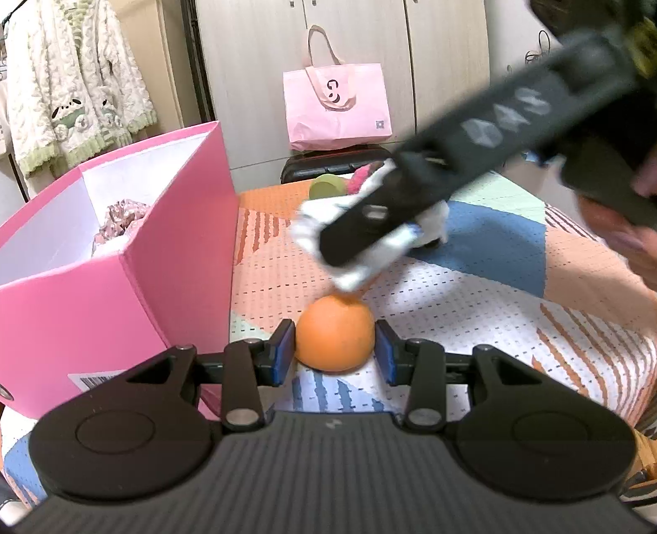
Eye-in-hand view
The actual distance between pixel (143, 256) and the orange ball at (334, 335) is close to 9.0 cm.
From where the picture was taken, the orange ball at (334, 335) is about 14.3 cm away.
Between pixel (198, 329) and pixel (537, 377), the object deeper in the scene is pixel (198, 329).
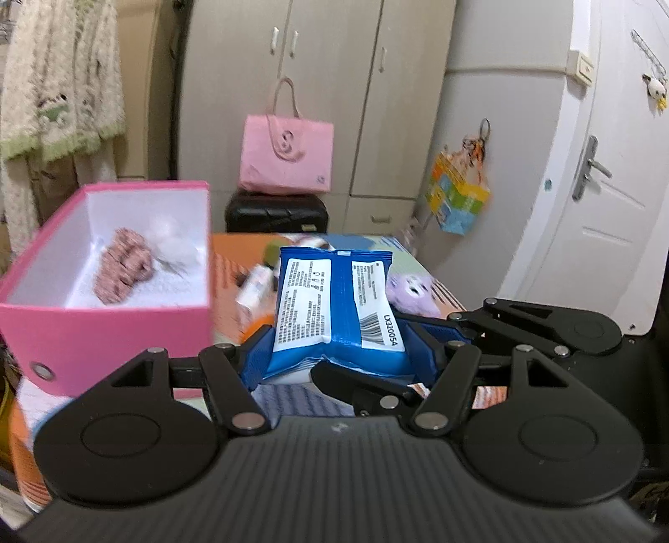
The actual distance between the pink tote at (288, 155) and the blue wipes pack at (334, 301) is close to 95.4 cm.
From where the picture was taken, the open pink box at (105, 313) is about 16.7 cm away.
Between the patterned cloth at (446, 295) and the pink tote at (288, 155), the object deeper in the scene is the pink tote.
